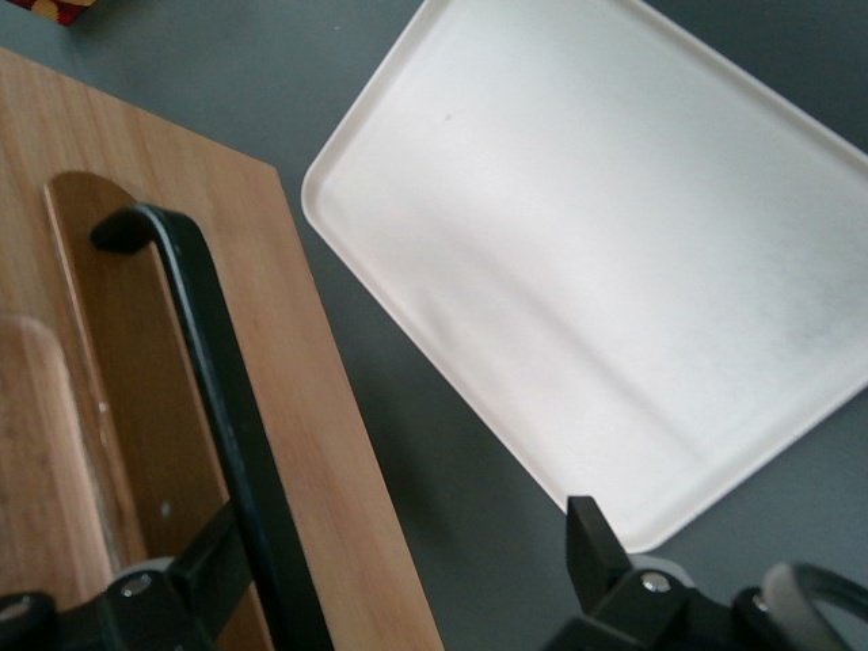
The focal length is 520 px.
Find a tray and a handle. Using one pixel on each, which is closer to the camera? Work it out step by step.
Tray: pixel (616, 238), depth: about 34.5 cm
Handle: pixel (275, 555), depth: about 11.8 cm
Comparison: 11.8 < 34.5
Answer: handle
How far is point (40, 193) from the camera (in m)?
0.15
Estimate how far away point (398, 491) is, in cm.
41.7
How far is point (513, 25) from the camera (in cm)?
37.2
